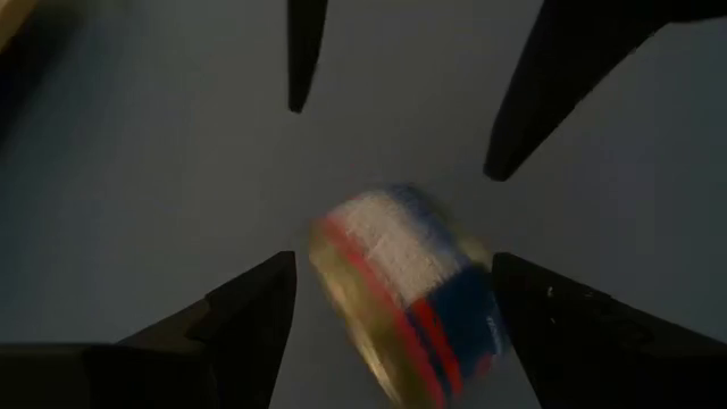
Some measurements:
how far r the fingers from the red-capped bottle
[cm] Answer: No red-capped bottle in view
Give the sideways, vertical and forward/back distances from the fingertips to the tin located at (403, 297). [cm] Answer: Right: 0.1 cm, down: 0.4 cm, back: 0.7 cm
